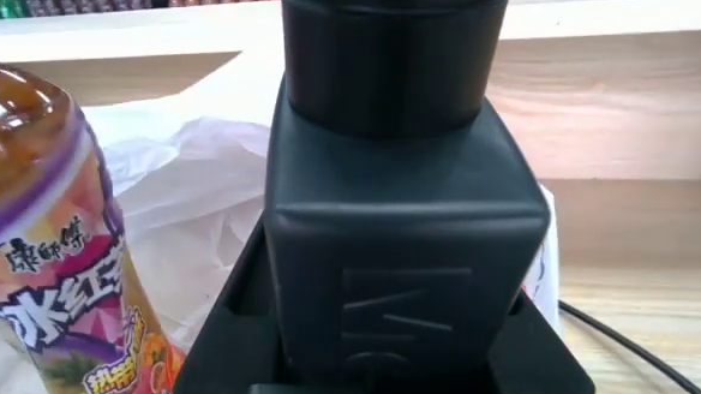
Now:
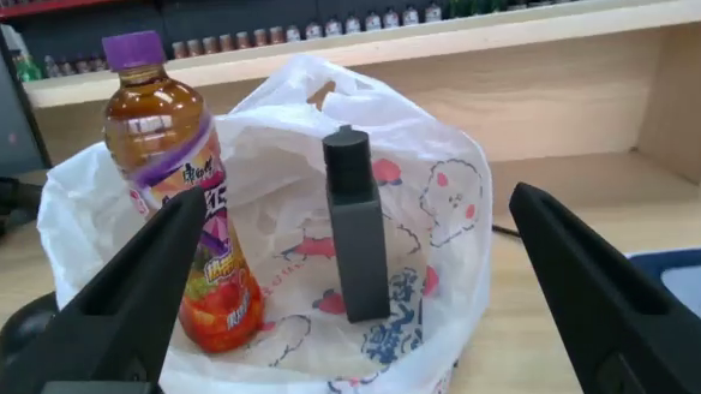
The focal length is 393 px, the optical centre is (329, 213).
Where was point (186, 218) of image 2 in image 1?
on the gripper
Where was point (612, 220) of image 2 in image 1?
[696, 291]
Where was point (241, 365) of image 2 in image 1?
out of view
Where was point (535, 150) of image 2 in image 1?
[584, 169]
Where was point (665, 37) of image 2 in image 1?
out of view
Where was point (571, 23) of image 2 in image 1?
out of view
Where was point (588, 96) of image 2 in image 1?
[669, 107]
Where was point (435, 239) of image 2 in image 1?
hidden
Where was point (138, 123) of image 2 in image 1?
out of view
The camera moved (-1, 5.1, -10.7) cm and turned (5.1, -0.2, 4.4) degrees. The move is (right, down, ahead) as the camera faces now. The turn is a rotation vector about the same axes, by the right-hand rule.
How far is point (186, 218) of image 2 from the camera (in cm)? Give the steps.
Same point in image 1: it moves with the camera, so can't triangulate
Depth by eye ≈ 10.3 cm
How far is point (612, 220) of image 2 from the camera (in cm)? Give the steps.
Same point in image 1: (696, 291)
Lens distortion: too large to triangulate
Depth by eye ≈ 36.8 cm
